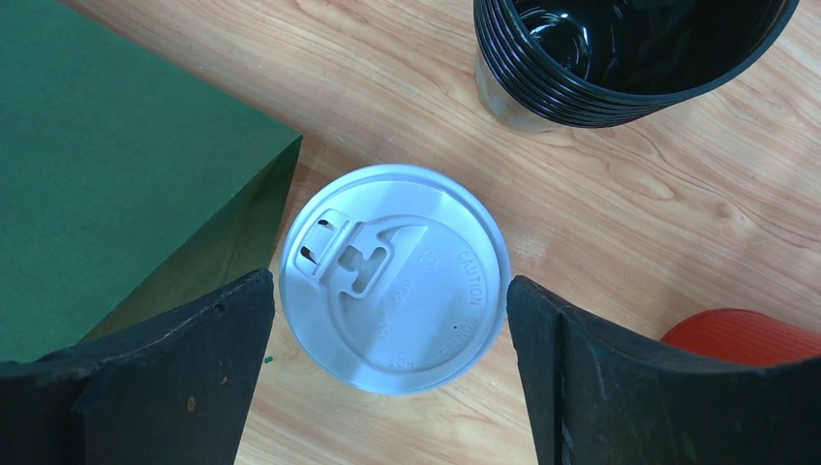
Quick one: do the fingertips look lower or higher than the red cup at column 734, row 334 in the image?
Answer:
Higher
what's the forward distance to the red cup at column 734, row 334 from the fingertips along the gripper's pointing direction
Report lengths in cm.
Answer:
~1.7 cm
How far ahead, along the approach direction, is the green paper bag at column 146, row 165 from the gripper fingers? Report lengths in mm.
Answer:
~28 mm
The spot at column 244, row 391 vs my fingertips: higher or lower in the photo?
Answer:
Lower
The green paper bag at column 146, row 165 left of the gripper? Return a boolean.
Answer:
True
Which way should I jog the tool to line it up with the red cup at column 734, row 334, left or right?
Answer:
Right
